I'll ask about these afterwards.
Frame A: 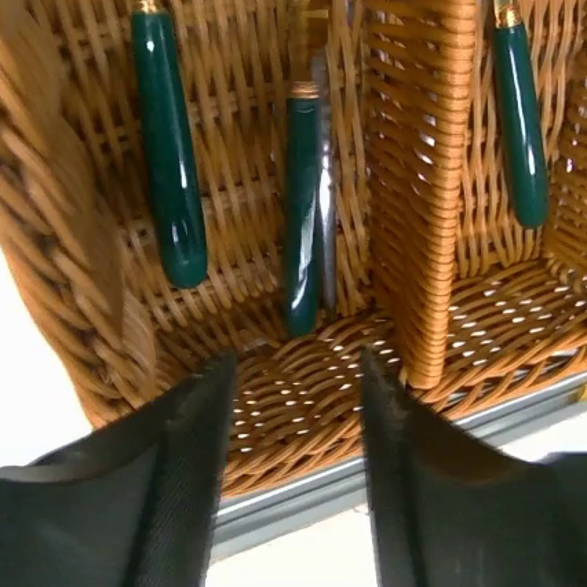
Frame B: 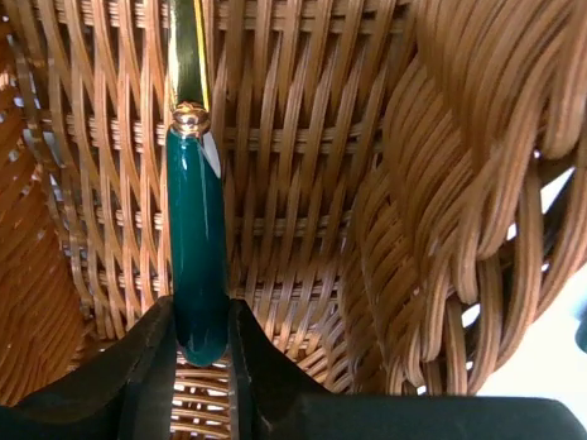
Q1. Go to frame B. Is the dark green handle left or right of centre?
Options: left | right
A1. left

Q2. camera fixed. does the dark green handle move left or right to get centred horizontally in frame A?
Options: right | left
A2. right

